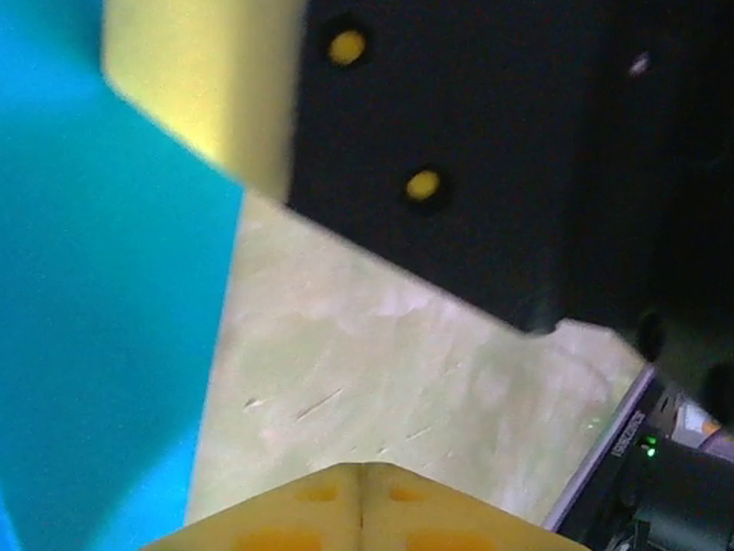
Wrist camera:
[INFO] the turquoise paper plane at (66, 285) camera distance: 8.7 centimeters.
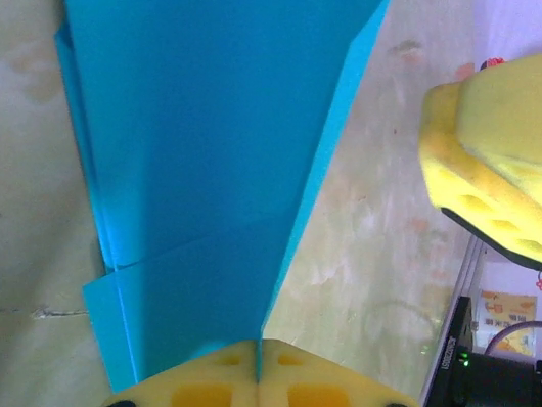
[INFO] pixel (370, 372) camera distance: 20.9 centimeters.
